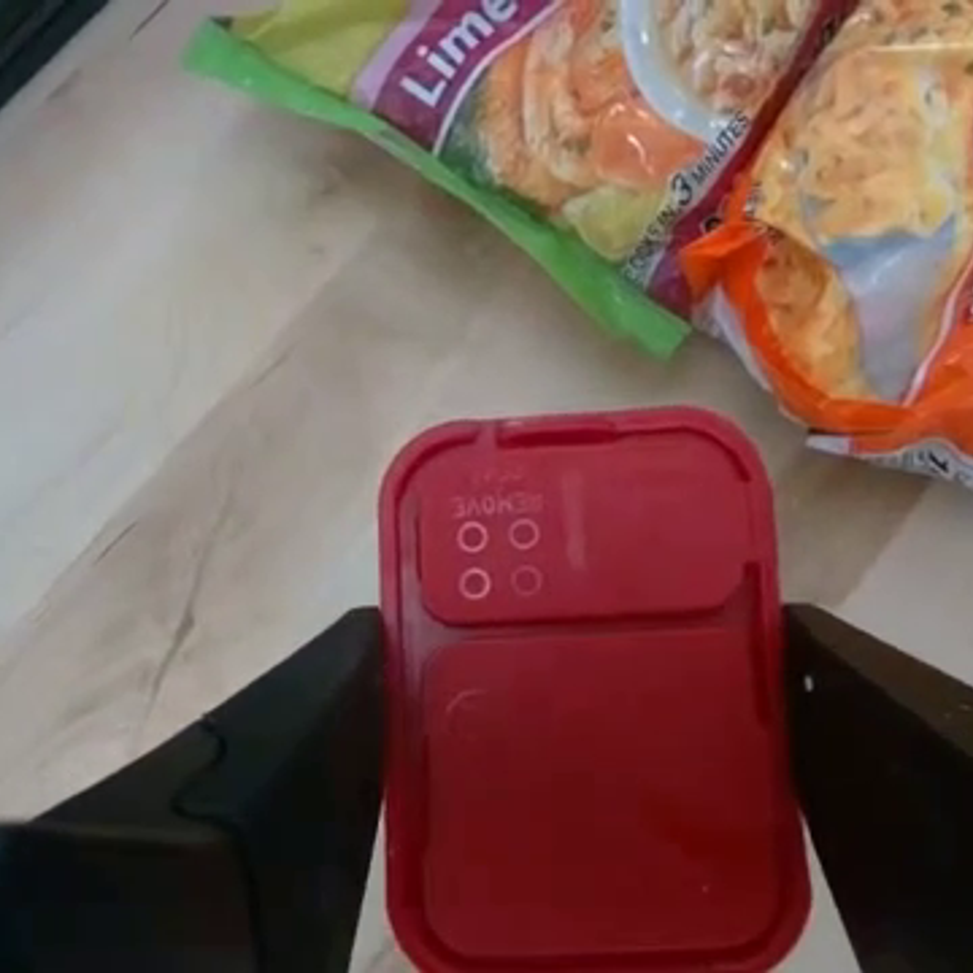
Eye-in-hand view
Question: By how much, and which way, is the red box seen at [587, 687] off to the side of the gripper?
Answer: 0.2cm left.

